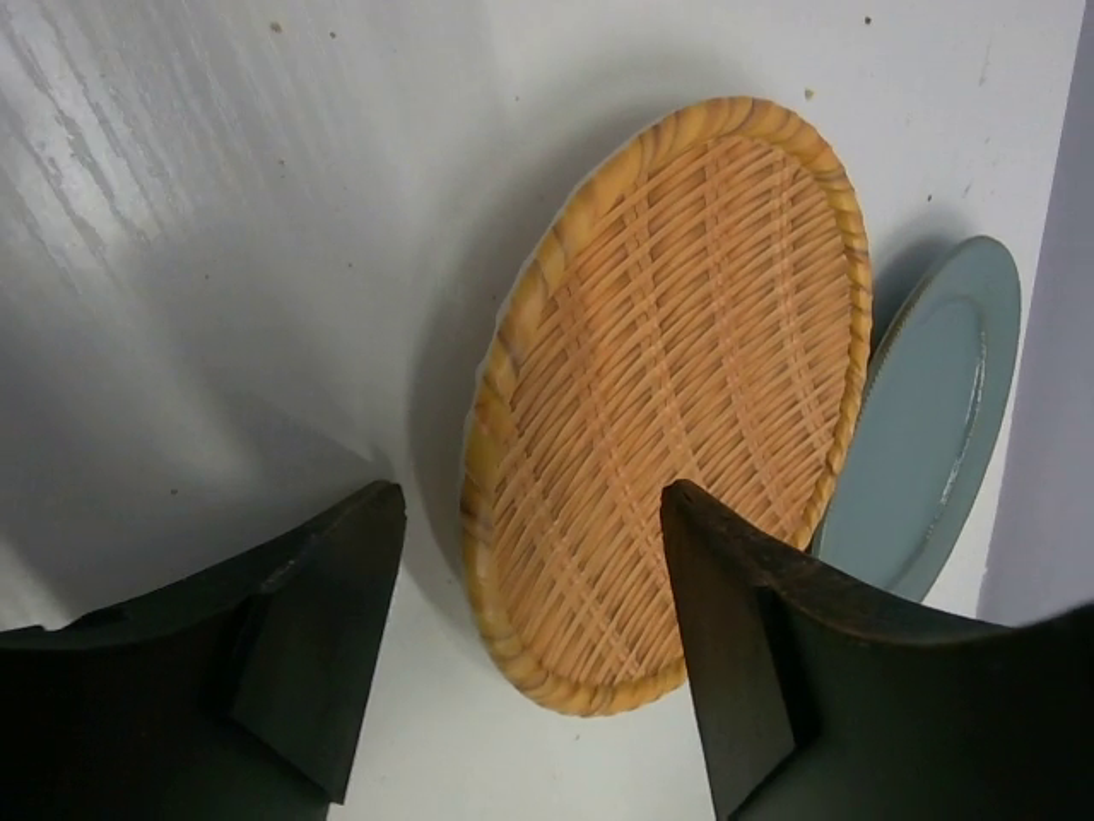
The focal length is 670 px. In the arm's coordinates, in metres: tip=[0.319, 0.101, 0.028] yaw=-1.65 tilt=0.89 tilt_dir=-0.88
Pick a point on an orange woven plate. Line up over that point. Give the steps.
Orange woven plate: pixel (667, 394)
Spot straight below the gripper: (515, 488)
Gap right in the picture ≈ 0.058 m
Gap up in the picture ≈ 0.010 m
Picture right, in the arm's axes = (cos(yaw), sin(yaw)) = (cos(-1.65), sin(-1.65)) = (-0.079, -0.997)
Picture up, in the arm's axes = (-sin(yaw), cos(yaw)) = (0.997, -0.079)
Move = gap right · picture right + gap up · picture up = 0.058 · (-0.079, -0.997) + 0.010 · (0.997, -0.079) = (0.005, -0.059) m
Target = tip + move = (0.319, 0.101) + (0.005, -0.059) = (0.324, 0.042) m
Length of the move = √(0.005² + (-0.059)²) = 0.059 m
Lined up before moving (within 0.02 m)? 0.059 ≥ 0.02, so no
